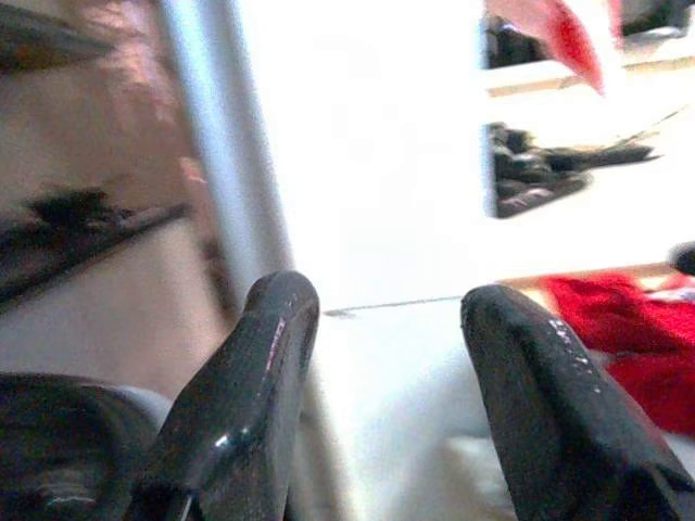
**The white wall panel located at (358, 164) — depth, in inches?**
Close to 11.7 inches.

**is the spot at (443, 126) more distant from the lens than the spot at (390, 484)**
no

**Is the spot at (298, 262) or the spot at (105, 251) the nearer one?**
The spot at (298, 262) is closest.

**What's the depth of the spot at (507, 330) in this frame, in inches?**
Estimated at 3.1 inches.

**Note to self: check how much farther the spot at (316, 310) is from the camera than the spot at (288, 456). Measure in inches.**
The spot at (316, 310) is farther by 1.1 inches.

